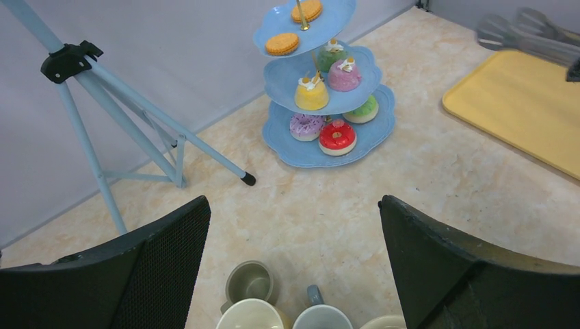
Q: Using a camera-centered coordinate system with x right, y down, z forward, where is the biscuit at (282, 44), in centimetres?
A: (-1.7, -16.6, 40.8)
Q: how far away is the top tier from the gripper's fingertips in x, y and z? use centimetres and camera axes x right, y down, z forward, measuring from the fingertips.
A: (5.2, -22.3, 27.3)
